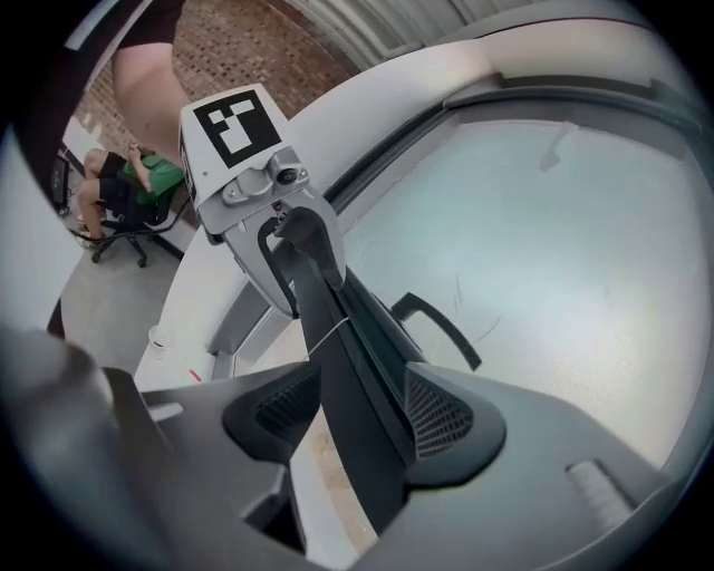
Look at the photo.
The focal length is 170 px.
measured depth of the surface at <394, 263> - 31 centimeters
